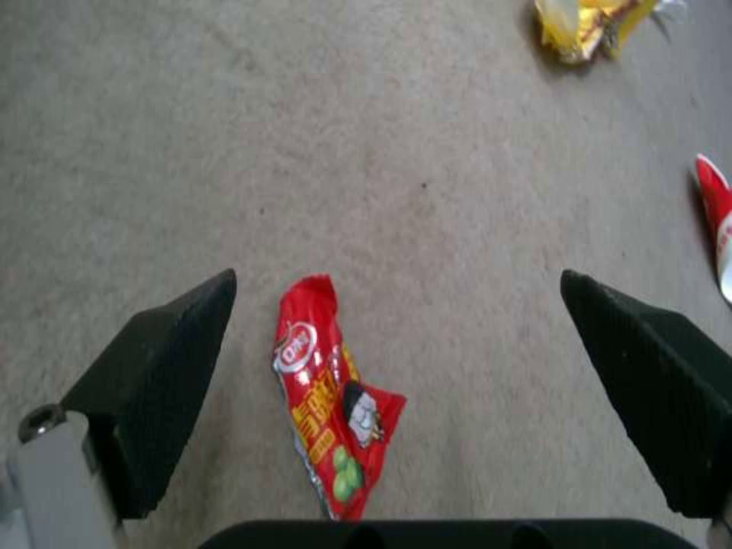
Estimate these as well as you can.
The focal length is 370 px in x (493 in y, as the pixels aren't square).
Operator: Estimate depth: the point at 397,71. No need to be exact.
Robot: 241 mm
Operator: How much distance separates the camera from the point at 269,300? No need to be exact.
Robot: 168 mm
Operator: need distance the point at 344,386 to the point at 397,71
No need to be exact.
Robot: 162 mm
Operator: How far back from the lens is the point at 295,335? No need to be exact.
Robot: 157 mm
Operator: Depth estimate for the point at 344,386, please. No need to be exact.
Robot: 158 mm
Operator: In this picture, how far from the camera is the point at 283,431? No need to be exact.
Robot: 157 mm
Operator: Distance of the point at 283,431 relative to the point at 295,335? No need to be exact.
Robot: 31 mm
